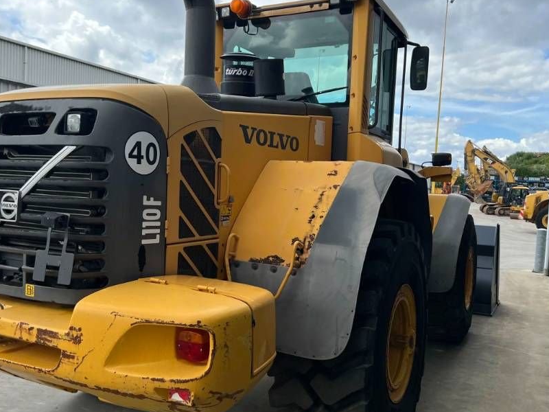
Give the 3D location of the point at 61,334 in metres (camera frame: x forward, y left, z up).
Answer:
(2.14, 0.84, -0.51)

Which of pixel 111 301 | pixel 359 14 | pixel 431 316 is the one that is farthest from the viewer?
pixel 431 316

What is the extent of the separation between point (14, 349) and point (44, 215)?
60 centimetres

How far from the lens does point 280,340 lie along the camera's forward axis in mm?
2615

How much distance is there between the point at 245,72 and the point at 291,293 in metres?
1.87

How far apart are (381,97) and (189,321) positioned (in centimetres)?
299

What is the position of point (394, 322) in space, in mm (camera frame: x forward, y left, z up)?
(3327, -747, -721)

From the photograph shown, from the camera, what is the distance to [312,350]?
8.31 feet

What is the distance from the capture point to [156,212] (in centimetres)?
252

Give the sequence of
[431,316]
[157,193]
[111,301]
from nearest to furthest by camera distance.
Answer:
1. [111,301]
2. [157,193]
3. [431,316]

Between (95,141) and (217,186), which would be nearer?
(95,141)

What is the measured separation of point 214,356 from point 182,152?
1055 millimetres

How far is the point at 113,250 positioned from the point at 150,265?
0.68 feet

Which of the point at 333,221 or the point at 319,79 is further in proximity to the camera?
the point at 319,79

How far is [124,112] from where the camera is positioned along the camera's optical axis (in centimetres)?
241

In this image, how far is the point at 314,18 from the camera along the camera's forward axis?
4.02 metres

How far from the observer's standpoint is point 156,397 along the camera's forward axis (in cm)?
200

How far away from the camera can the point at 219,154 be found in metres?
2.88

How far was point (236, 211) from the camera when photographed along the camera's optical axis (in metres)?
3.03

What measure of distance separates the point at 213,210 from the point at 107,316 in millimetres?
923

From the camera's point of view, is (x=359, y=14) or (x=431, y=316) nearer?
(x=359, y=14)

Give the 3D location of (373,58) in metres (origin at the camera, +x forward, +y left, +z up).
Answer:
(4.03, -0.74, 1.10)

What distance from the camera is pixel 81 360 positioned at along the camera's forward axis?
2094 mm
